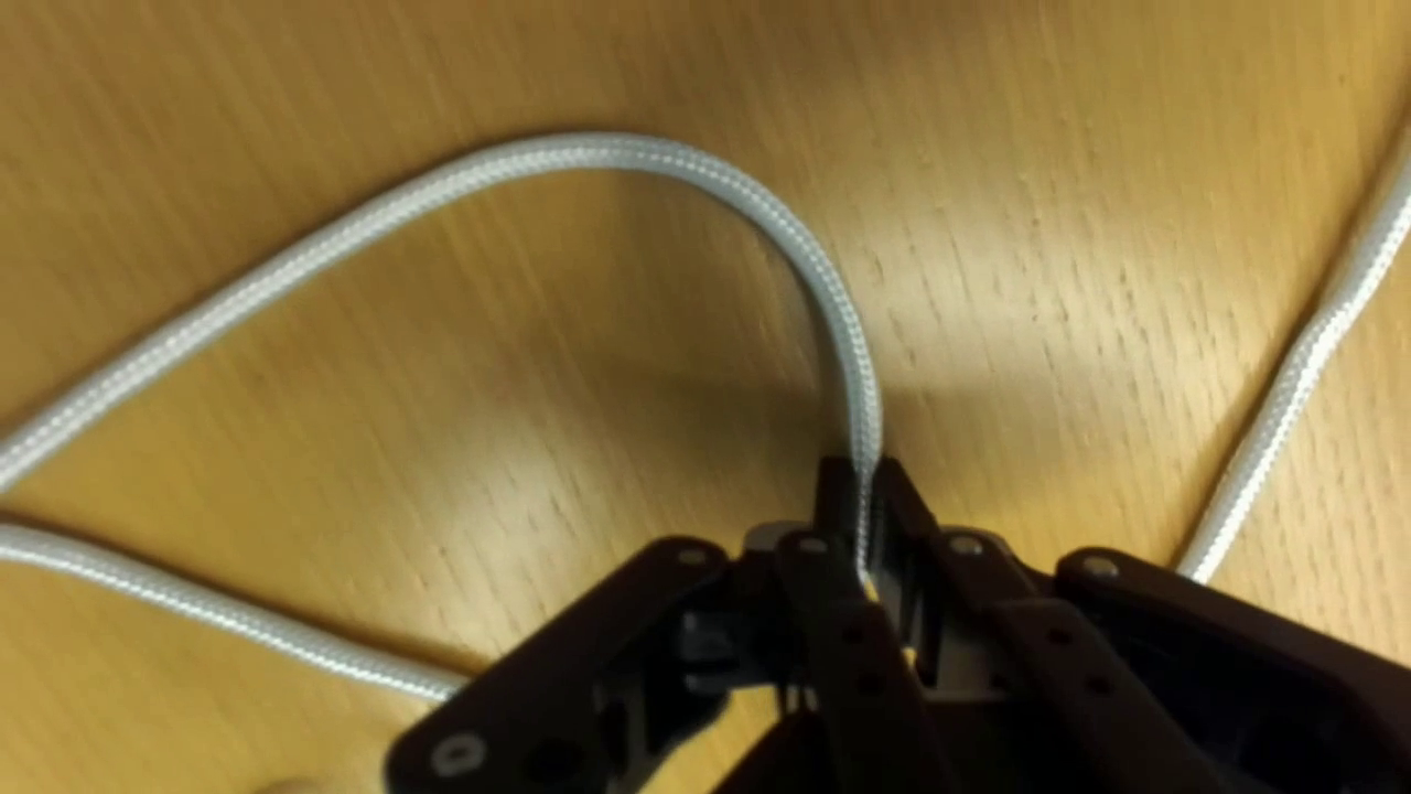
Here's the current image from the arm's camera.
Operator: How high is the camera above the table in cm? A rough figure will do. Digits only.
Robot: 16
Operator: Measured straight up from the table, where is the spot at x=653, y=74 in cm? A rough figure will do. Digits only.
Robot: 0
